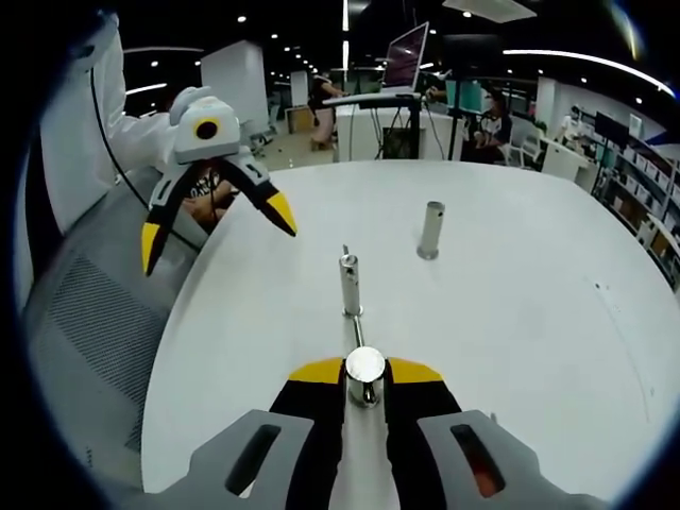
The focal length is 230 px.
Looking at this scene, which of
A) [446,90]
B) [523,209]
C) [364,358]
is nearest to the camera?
[364,358]

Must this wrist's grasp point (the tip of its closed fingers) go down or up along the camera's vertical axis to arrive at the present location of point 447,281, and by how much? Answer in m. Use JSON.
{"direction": "up", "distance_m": 0.041}

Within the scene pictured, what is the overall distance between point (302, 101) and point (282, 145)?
146.3 centimetres

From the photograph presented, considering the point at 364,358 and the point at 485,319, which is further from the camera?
the point at 485,319

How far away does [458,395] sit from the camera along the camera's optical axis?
0.135 m

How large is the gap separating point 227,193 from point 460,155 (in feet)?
6.407

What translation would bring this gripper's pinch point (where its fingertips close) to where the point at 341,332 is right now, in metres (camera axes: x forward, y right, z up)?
(0.061, -0.014, 0.001)

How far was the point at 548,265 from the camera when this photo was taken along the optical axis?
23.0cm

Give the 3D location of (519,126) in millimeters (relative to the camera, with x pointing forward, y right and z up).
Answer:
(1637, 1790, 1453)

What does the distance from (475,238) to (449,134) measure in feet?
5.977

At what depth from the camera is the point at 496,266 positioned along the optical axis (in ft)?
0.772

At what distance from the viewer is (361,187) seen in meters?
0.402

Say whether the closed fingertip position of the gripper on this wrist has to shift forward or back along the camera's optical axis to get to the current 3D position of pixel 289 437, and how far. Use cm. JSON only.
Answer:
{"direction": "back", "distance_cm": 7.8}

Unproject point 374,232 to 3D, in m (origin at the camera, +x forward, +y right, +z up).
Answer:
(0.294, 0.027, 0.038)

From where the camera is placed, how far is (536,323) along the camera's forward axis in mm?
170

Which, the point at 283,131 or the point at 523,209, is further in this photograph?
the point at 283,131

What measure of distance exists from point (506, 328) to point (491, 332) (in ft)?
0.061

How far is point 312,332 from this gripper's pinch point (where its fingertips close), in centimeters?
7.3

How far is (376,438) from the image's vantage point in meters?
0.118

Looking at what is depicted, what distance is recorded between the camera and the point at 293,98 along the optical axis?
4.162 metres

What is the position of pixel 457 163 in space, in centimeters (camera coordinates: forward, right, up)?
(52.7, 28.0, 26.5)

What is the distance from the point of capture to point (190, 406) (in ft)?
0.408

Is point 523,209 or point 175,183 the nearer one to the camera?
point 175,183

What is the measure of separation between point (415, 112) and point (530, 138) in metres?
2.686

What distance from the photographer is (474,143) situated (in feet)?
5.690

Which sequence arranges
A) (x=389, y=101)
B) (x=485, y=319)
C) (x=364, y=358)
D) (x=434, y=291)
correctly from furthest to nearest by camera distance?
(x=389, y=101)
(x=434, y=291)
(x=485, y=319)
(x=364, y=358)

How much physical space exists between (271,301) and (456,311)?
18.0 centimetres
